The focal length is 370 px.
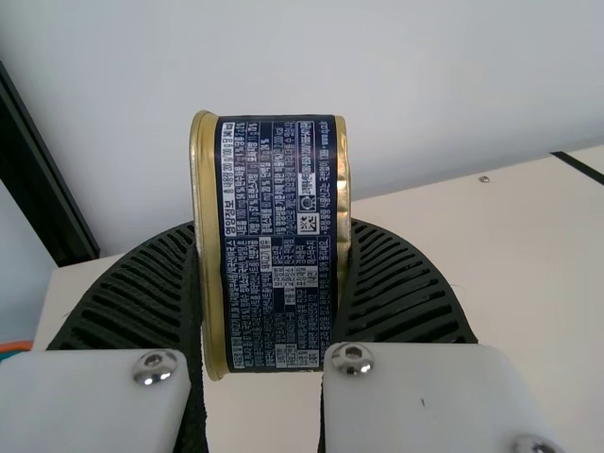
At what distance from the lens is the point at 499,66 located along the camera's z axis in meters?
0.545

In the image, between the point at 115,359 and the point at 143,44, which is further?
the point at 143,44

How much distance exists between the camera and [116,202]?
0.489 m

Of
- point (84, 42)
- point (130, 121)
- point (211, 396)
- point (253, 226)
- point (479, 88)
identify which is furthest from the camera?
point (479, 88)

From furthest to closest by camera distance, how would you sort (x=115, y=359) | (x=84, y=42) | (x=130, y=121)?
(x=130, y=121) > (x=84, y=42) > (x=115, y=359)

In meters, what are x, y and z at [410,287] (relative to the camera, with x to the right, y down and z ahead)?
(0.028, 0.017, 0.095)

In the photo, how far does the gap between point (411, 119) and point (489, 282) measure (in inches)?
10.54

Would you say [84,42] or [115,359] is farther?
[84,42]

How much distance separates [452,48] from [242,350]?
21.02 inches

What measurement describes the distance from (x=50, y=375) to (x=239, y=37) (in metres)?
0.436

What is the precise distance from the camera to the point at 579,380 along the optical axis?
33.7cm

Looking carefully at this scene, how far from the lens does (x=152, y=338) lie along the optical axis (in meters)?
0.080

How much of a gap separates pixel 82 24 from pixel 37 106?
103mm

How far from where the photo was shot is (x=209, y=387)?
1.090 feet

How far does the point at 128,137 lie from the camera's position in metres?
0.450

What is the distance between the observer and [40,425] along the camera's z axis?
57mm

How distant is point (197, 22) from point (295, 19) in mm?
114

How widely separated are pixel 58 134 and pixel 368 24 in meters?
0.397

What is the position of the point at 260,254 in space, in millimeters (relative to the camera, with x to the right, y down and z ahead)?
(-12, 10, 112)

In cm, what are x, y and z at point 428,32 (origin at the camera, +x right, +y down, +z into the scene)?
(17.0, -25.1, 48.8)

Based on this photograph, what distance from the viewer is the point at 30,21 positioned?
1.171ft

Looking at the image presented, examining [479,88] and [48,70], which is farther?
[479,88]

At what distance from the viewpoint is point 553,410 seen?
31.8 centimetres
